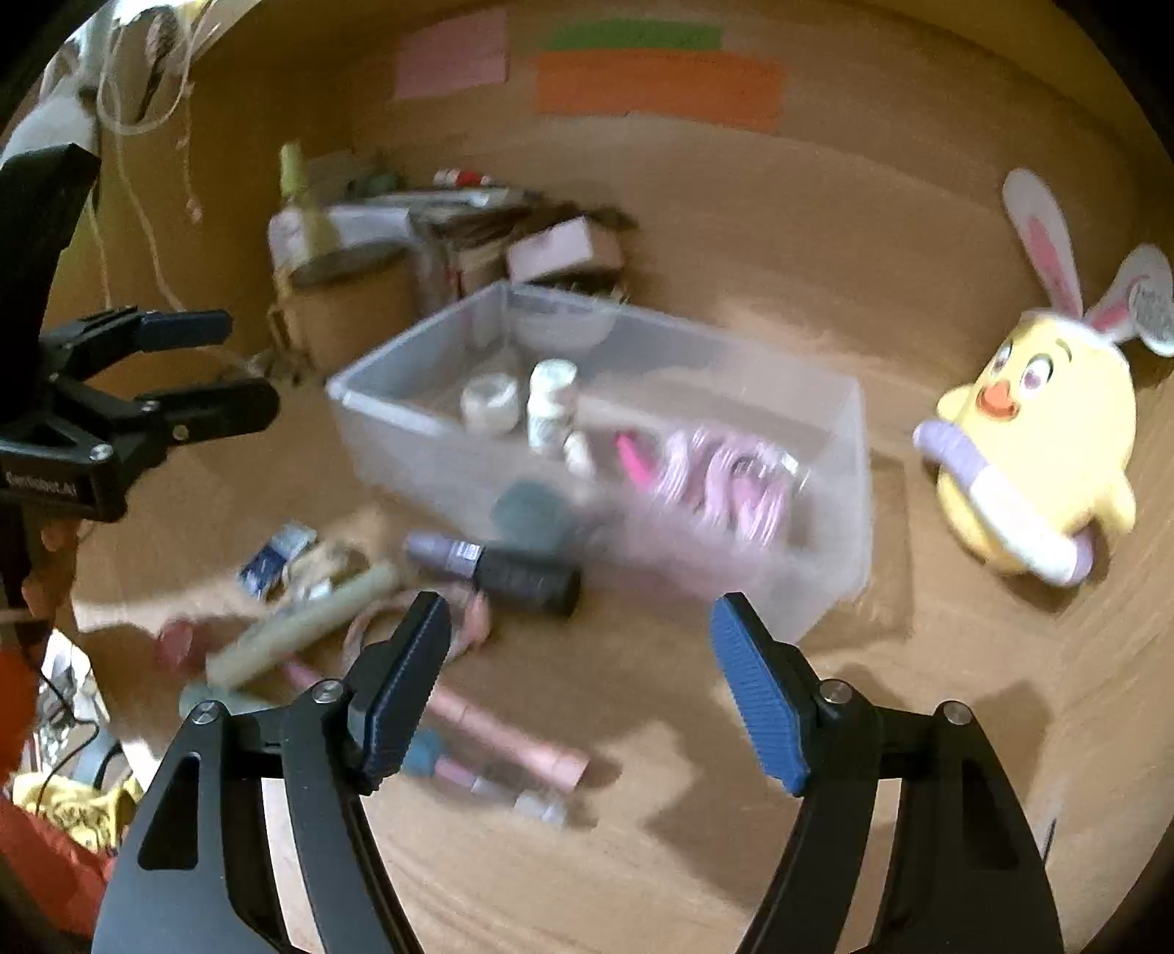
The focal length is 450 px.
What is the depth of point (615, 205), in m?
0.33
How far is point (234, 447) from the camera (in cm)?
29.1
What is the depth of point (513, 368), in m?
0.35
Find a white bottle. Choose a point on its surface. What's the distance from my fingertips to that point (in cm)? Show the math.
Where the fingertips would meet: pixel (582, 612), depth: about 12.9 cm
White bottle: pixel (556, 379), depth: about 25.3 cm
Forward = object depth - fingertip depth = 25.3 - 12.9 = 12.4 cm
Right of the fingertips: about -1.4 cm
Down from the fingertips: about -9.8 cm
Total distance = sqrt(forward^2 + right^2 + down^2) = sqrt(12.4^2 + (-1.4)^2 + (-9.8)^2) = 15.9 cm
